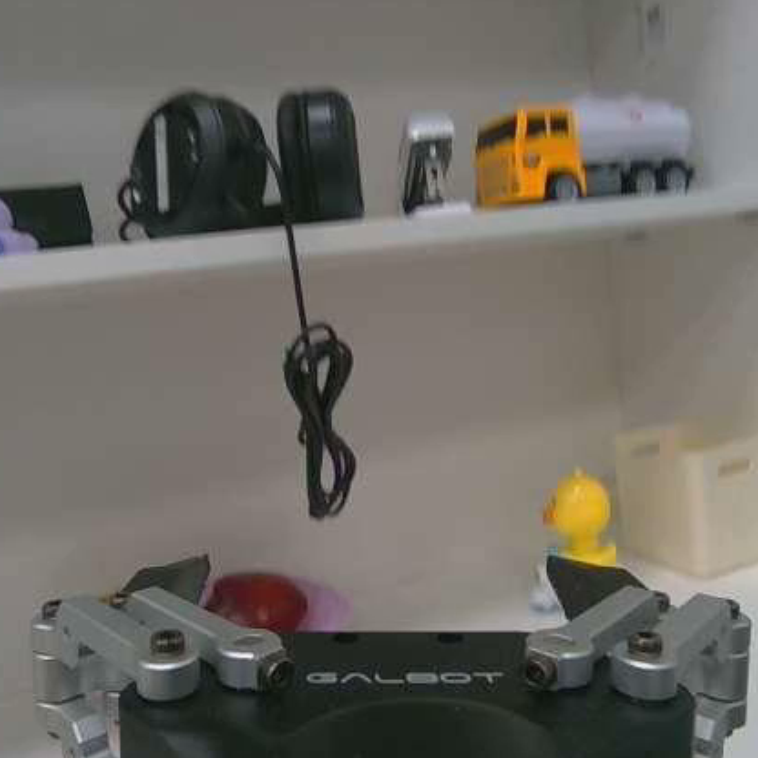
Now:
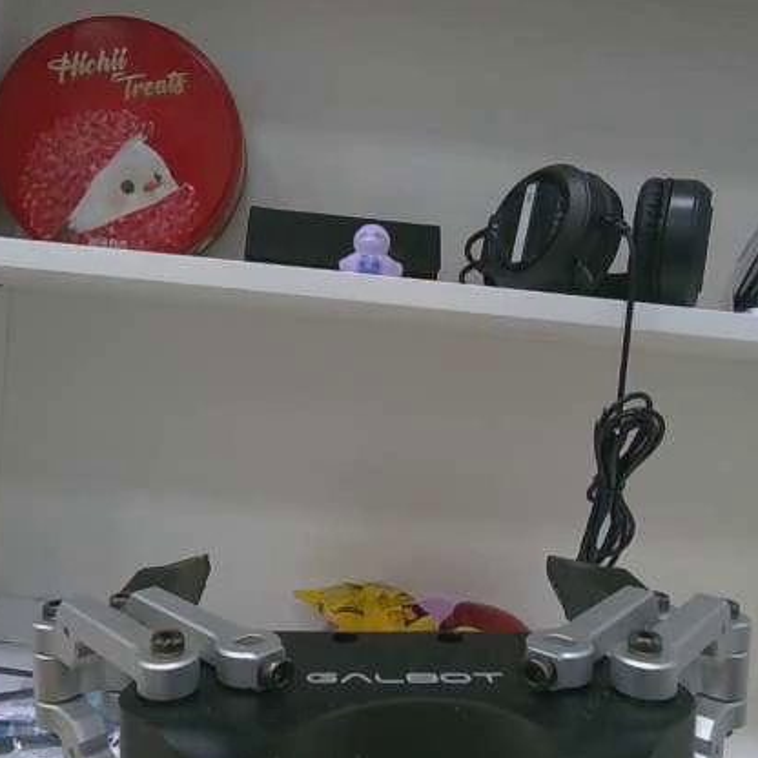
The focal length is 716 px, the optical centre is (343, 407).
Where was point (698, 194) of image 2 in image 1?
[334, 102]
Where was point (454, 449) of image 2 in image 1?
[173, 421]
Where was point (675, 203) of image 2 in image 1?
[312, 115]
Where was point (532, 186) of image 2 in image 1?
[161, 122]
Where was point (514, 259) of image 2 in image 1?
[162, 205]
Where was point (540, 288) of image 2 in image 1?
[196, 232]
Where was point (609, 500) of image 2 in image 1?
[321, 440]
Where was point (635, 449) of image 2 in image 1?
[330, 383]
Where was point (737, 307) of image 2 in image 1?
[405, 209]
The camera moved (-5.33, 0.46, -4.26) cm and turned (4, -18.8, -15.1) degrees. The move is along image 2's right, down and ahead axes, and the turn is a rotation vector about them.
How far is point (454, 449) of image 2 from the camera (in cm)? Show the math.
Match in image 1: (173, 421)
Lens distortion: small
With the camera's turn undone = (173, 421) rotated by (-4, 18.8, 15.1) degrees = (404, 457)
Shift in x = 404 - 454 = -50 px
Pixels from centre = 404 - 343 = 61 px
Depth = (focal length * move right - pixels from centre * move ahead) / shift = (716 * (-5.33) - 61 * (-4.26)) / (-50) = (-3816.28 - (-259.86)) / (-50) = -3556.42 / (-50) = 71.1 cm
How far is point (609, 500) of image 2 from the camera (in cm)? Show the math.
Match in image 1: (321, 440)
Lens distortion: small
With the camera's turn undone = (321, 440) rotated by (-4, 18.8, 15.1) degrees = (545, 518)
Shift in x = 545 - 609 = -64 px
Pixels from centre = 545 - 343 = 202 px
Depth = (focal length * move right - pixels from centre * move ahead) / shift = (716 * (-5.33) - 202 * (-4.26)) / (-64) = (-3816.28 - (-860.52)) / (-64) = -2955.76 / (-64) = 46.2 cm
